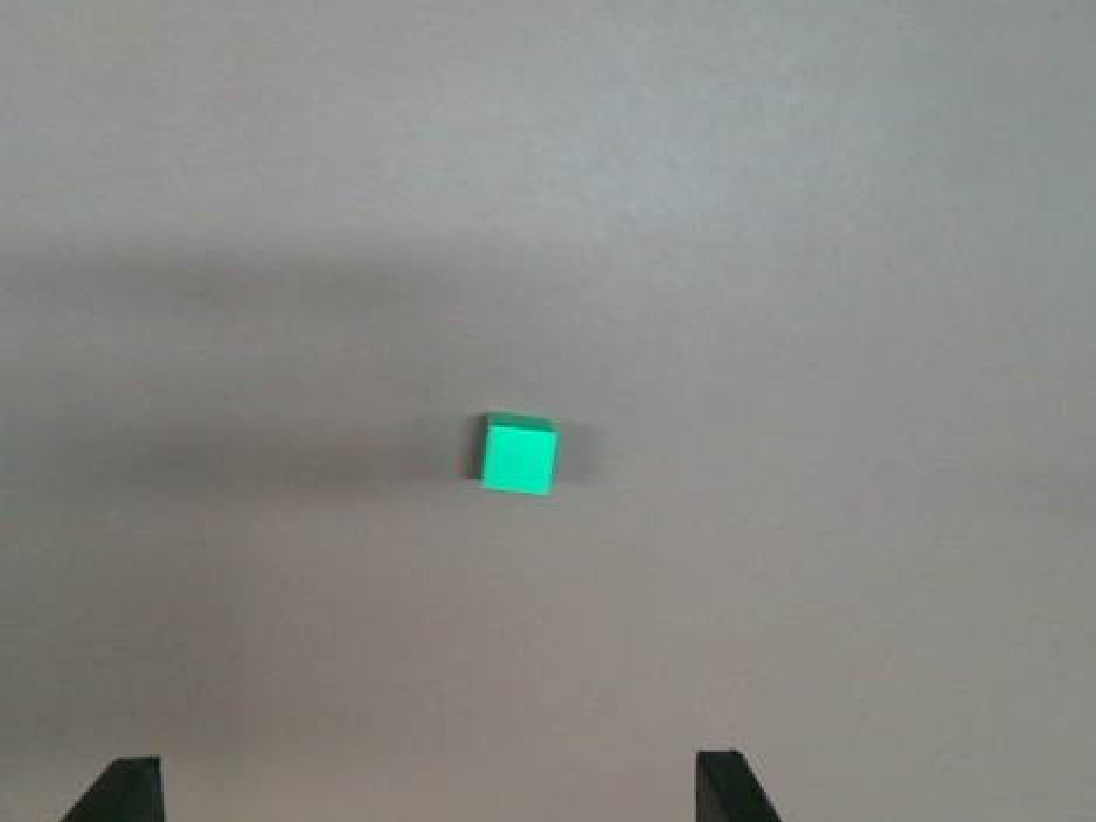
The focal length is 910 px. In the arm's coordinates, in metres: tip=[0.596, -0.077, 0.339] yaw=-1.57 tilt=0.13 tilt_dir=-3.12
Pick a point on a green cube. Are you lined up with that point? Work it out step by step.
Green cube: at (519, 442)
Spot straight below the gripper: (463, 392)
Gap right in the picture ≈ 0.031 m
Gap up in the picture ≈ -0.021 m
Picture right, in the arm's axes = (cos(yaw), sin(yaw)) = (cos(-1.57), sin(-1.57)) = (0.001, -1.000)
Picture up, in the arm's axes = (-sin(yaw), cos(yaw)) = (1.000, 0.001)
Move = gap right × picture right + gap up × picture up = 0.031 × (0.001, -1.000) + (-0.021) × (1.000, 0.001) = (-0.021, -0.031) m
Target = tip + move = (0.596, -0.077) + (-0.021, -0.031) = (0.575, -0.108) m
Length of the move = √((-0.021)² + (-0.031)²) = 0.037 m
Lined up (within 0.02 m)? 0.037 ≥ 0.02, so no
